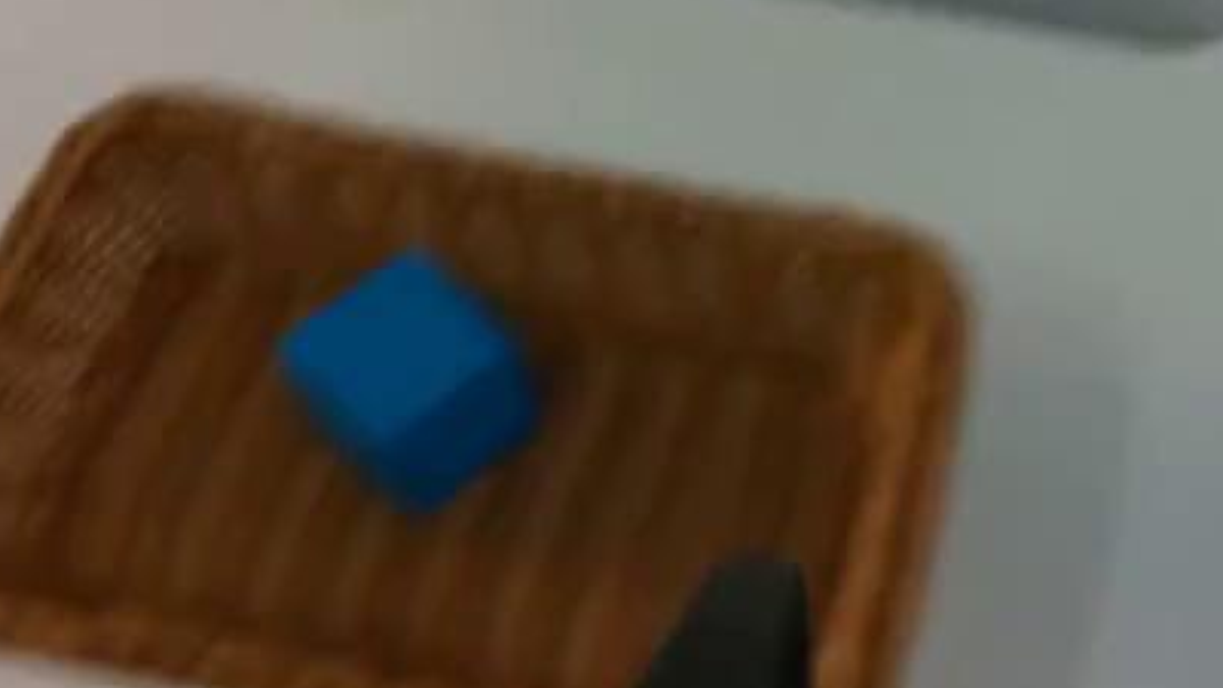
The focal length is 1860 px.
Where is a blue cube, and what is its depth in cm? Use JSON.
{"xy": [408, 374], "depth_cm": 54.1}
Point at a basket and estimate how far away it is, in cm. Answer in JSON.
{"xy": [912, 399], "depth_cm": 53.8}
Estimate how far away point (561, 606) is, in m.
0.551
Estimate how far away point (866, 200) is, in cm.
66.7
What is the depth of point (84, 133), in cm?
60.5
